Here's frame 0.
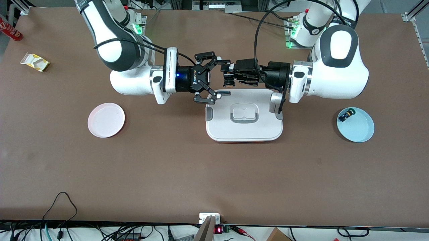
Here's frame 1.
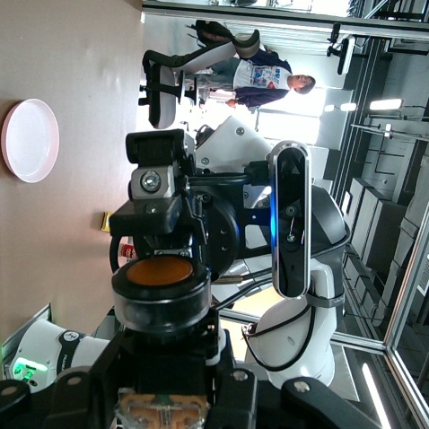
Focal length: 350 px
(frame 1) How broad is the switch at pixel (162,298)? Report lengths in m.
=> 0.04 m
